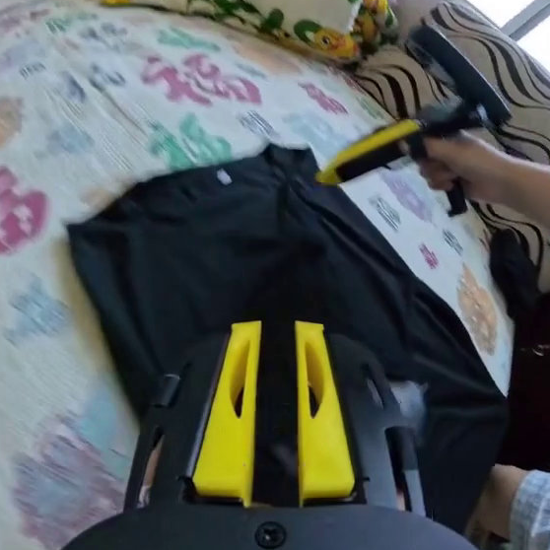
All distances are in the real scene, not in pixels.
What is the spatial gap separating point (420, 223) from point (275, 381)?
484mm

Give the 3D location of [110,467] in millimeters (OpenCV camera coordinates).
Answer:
(-135, 150, 163)

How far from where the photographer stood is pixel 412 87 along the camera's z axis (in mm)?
810

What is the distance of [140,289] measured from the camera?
0.790 feet

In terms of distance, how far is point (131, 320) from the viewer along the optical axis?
8.89 inches

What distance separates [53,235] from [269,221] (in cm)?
24.5

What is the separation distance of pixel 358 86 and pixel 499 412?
1105 millimetres

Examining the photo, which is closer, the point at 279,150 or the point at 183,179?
the point at 183,179

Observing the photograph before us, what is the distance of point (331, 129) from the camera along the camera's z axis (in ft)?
1.861

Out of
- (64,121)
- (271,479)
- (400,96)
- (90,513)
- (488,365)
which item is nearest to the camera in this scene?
(90,513)

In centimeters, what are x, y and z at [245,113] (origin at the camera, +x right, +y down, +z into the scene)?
(-5.0, -28.5, 44.7)

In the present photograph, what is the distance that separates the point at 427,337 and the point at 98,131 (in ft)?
1.851

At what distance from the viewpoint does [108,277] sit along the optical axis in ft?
0.758

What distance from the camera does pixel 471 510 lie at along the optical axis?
28.4cm

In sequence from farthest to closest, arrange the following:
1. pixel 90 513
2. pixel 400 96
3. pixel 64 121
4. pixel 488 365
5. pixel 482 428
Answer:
1. pixel 400 96
2. pixel 488 365
3. pixel 482 428
4. pixel 64 121
5. pixel 90 513

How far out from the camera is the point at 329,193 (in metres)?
0.410

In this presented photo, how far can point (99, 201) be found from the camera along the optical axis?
0.268 meters

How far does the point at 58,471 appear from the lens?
5.58 inches

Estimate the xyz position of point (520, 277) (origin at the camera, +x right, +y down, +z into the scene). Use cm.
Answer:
(69.6, -2.2, 60.2)

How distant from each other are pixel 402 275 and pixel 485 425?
1.075 feet

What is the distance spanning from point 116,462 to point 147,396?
2.49 inches

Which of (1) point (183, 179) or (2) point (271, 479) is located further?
(1) point (183, 179)
